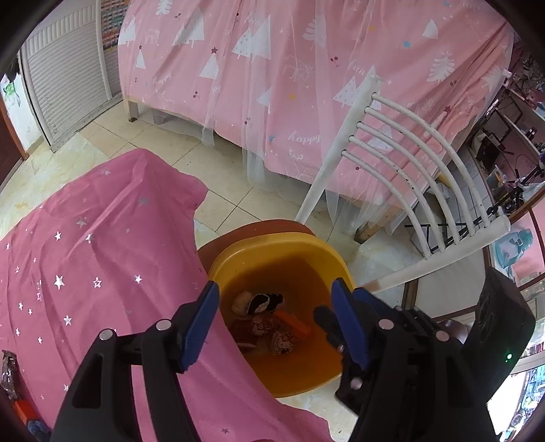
<question>Let me know the depth of the yellow bin at column 238, row 253.
[A] 13.3 centimetres
[B] 60.5 centimetres
[C] 129.1 centimetres
[D] 28.4 centimetres</question>
<answer>D</answer>
<question>What depth does the camera see the pink tree-print cover at column 306, row 85 at?
[A] 324.3 centimetres
[B] 704.5 centimetres
[C] 68.7 centimetres
[D] 149.3 centimetres</question>
<answer>C</answer>
<question>Let me check the distance from the pink tree-print cover at column 306, row 85 to the yellow bin at column 238, row 253.
[A] 23.2 centimetres
[B] 12.8 centimetres
[C] 42.1 centimetres
[D] 76.3 centimetres</question>
<answer>D</answer>
<question>What is the distance between the camera and the pink star-print tablecloth at column 102, row 258?
[A] 23.2 centimetres
[B] 7.7 centimetres
[C] 4.4 centimetres
[D] 13.4 centimetres</question>
<answer>D</answer>
<question>What's the depth of the point at column 191, row 402 in this frame?
[A] 16.3 centimetres
[B] 10.2 centimetres
[C] 6.4 centimetres</question>
<answer>B</answer>
